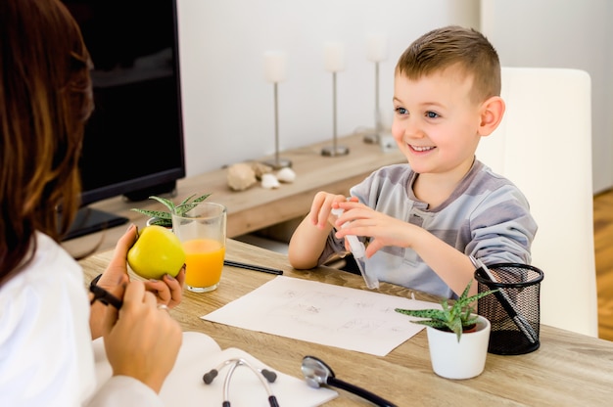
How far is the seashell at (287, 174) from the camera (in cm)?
282.8
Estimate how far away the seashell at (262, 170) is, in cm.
289.1
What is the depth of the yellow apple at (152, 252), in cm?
120.9
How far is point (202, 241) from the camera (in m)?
1.393
